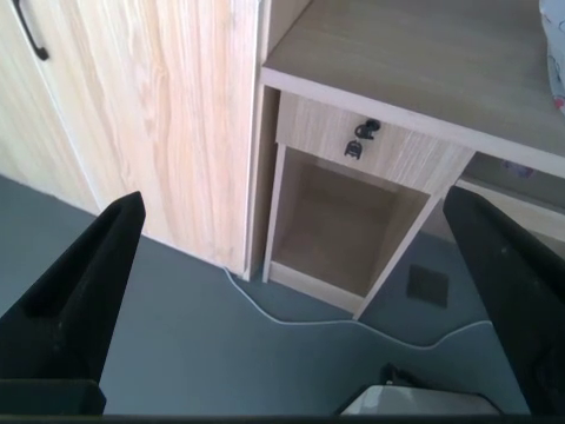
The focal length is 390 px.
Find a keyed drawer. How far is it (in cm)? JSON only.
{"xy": [417, 160], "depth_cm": 56.2}
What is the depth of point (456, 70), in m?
0.56
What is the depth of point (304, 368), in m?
0.95
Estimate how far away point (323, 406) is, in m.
0.91
